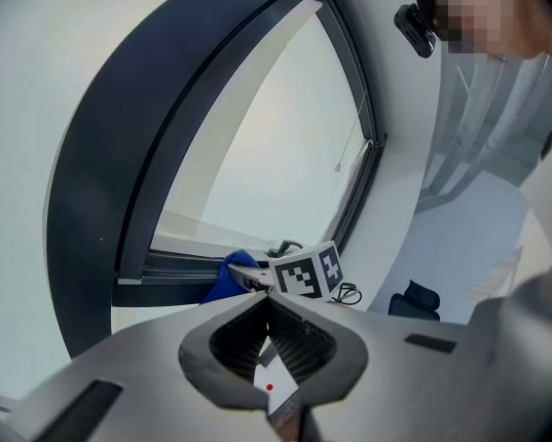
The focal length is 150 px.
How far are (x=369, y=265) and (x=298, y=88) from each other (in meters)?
0.79

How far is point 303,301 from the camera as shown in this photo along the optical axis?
9.4 cm

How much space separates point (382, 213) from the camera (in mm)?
726

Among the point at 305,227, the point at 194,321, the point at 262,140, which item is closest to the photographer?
the point at 194,321

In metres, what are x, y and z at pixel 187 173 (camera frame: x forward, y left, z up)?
(0.232, 0.148, 0.080)

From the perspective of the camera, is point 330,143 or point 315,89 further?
point 330,143

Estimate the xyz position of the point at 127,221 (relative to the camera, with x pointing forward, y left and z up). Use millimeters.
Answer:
(128, 159, -2)

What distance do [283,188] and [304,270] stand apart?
0.29 metres

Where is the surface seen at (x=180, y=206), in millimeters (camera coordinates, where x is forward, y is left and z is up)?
(244, 167, 25)

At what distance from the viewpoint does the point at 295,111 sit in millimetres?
344

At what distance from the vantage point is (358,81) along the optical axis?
0.43m

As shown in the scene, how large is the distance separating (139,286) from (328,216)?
733mm

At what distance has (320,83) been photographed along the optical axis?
0.36m

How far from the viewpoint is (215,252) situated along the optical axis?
30.1 centimetres

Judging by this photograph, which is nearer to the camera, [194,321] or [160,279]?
[194,321]

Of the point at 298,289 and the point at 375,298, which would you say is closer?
the point at 298,289

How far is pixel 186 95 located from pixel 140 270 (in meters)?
0.22

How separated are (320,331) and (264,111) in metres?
0.36

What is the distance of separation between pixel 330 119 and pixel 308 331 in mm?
586

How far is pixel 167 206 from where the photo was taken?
8.87 inches

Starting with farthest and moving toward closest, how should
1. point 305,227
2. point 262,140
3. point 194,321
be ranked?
point 305,227
point 262,140
point 194,321

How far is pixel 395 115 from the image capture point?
0.60 m

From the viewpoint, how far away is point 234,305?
8.7 centimetres
